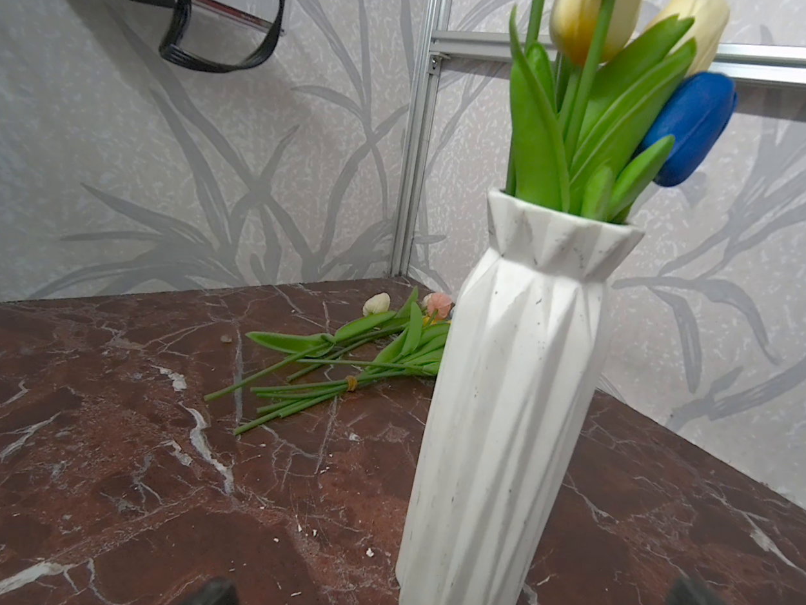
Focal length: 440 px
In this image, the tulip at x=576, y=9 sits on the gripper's right.
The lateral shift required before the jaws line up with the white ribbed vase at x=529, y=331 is 3.8 centimeters to the right.
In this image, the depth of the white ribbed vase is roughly 18.7 centimeters.
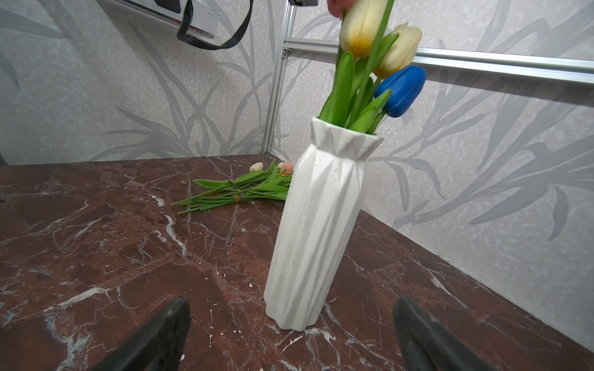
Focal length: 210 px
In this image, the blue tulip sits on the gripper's right.
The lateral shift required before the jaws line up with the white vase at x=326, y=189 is 3.7 centimeters to the right.
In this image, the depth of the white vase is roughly 19.3 centimeters.
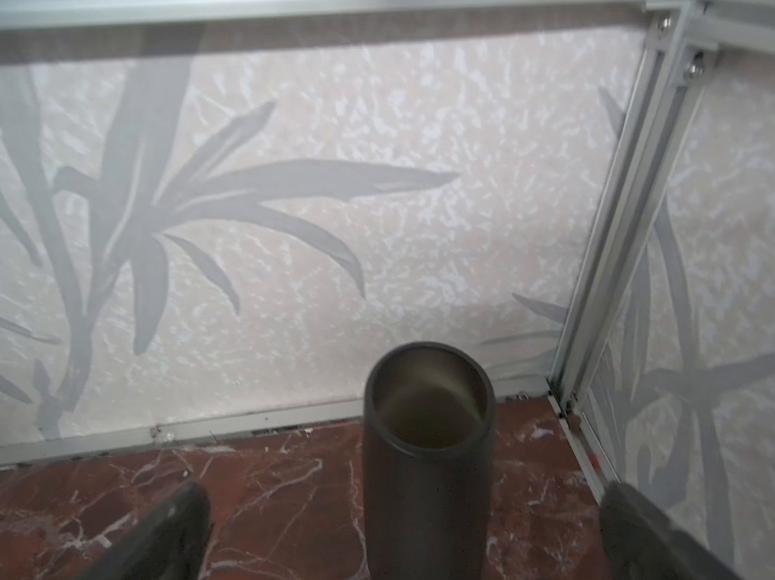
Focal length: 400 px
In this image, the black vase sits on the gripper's right.
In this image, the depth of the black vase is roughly 24.8 centimeters.
